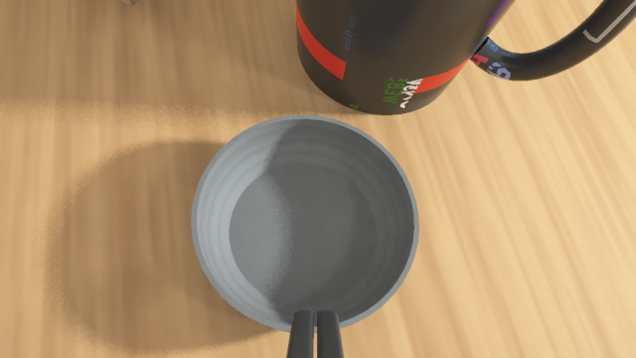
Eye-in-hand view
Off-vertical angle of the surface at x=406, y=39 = 4°
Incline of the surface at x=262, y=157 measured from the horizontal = 52°
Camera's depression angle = 66°
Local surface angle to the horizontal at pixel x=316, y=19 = 86°
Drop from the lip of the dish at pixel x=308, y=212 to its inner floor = 0.7 in
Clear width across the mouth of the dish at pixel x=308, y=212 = 2.6 in
